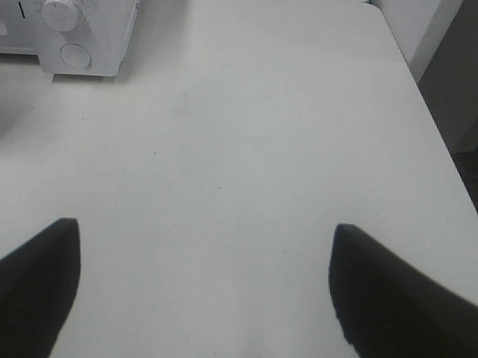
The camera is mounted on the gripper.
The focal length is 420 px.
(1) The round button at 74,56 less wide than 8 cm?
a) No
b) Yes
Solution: b) Yes
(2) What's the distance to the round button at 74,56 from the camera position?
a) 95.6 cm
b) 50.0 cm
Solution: b) 50.0 cm
